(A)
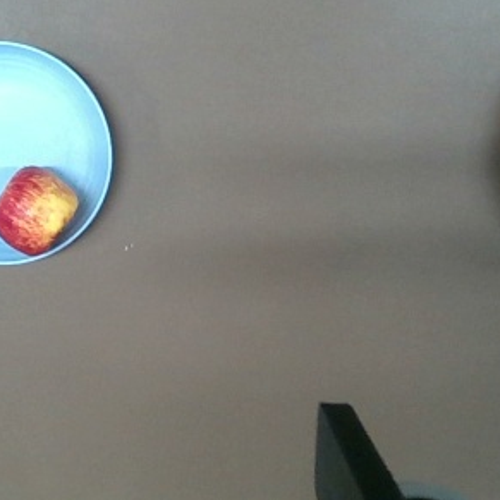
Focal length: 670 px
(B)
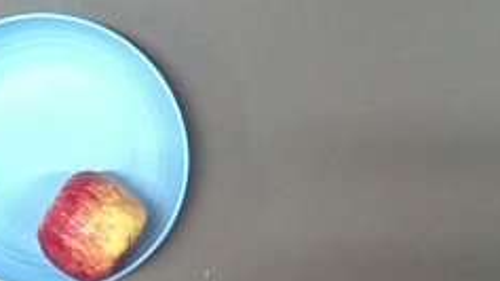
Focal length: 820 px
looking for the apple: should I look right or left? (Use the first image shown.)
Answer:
Left.
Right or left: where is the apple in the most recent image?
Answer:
Left.
